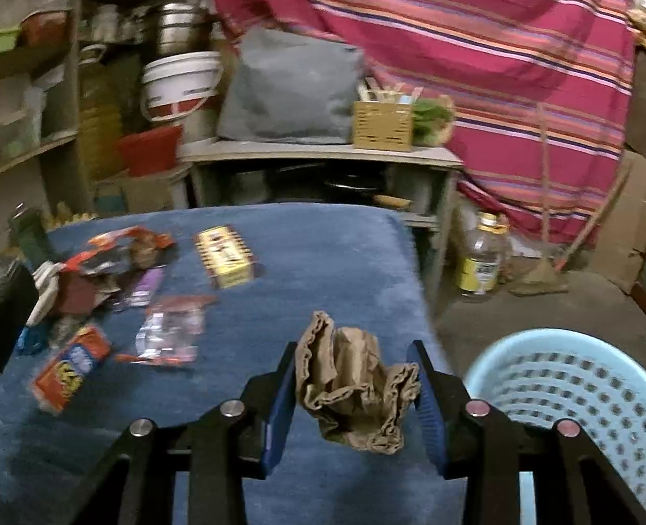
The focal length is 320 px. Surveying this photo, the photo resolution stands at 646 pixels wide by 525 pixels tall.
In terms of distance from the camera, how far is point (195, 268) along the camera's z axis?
0.39 meters

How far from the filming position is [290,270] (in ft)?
1.22

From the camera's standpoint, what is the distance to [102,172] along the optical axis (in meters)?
0.84

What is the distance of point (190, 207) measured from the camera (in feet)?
2.83

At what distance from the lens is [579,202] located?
1.09m

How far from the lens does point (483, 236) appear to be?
1.02 m

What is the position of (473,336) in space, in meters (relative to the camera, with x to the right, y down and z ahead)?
(0.497, 0.246, 0.947)

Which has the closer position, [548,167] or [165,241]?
[165,241]

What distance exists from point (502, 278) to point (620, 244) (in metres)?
0.74

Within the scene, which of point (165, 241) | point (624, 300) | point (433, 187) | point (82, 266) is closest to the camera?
point (82, 266)

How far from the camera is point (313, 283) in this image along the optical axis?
34.6cm

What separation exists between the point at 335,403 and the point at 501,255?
114.3 cm

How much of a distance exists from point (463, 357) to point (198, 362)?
85.0 cm

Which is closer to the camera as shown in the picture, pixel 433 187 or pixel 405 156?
pixel 405 156

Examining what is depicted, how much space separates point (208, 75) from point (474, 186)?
1096 mm

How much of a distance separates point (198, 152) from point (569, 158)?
144.3 cm

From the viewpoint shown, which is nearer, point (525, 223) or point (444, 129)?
point (444, 129)

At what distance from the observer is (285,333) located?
11.16 inches

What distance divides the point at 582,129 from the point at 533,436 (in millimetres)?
1505

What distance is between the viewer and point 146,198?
2.511 ft

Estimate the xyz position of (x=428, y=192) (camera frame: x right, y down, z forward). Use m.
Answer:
(0.289, -0.197, 0.832)

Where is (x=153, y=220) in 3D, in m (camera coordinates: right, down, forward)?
(-0.303, -0.075, 0.502)

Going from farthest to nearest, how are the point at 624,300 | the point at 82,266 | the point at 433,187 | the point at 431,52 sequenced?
1. the point at 624,300
2. the point at 431,52
3. the point at 433,187
4. the point at 82,266
